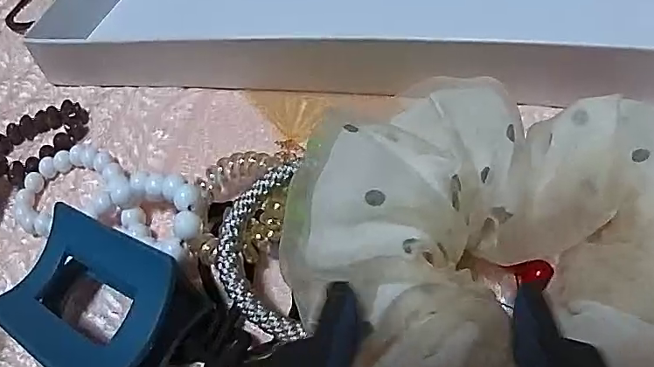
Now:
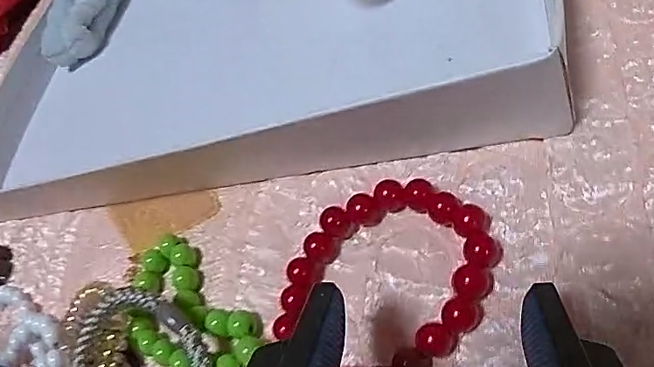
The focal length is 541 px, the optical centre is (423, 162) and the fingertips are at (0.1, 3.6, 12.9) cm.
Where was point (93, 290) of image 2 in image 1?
[248, 160]
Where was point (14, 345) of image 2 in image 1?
[99, 206]
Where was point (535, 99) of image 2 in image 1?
out of view
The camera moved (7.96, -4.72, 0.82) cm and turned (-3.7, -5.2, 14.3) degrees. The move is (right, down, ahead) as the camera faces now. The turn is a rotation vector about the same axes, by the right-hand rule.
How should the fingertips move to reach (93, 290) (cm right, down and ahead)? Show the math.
Same point in image 1: (248, 160)
Lens distortion: too large to triangulate
Estimated depth: about 17.0 cm
Right of the camera: about -12.3 cm
Down from the camera: about 4.8 cm
From the fingertips = (right, down, depth) - fingertips = (-12.3, 4.8, 17.0) - (0.1, 3.6, 12.9) = (-12.4, 1.2, 4.1) cm
Would closing now pinch that exact spot? no
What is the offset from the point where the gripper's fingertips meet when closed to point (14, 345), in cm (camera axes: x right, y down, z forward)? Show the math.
Same point in image 1: (99, 206)
Lens distortion: too large to triangulate
Estimated depth: about 17.7 cm
Right of the camera: about -18.0 cm
Down from the camera: about 8.1 cm
From the fingertips = (right, down, depth) - fingertips = (-18.0, 8.1, 17.7) - (0.1, 3.6, 12.9) = (-18.1, 4.5, 4.8) cm
Would closing now pinch that exact spot? no
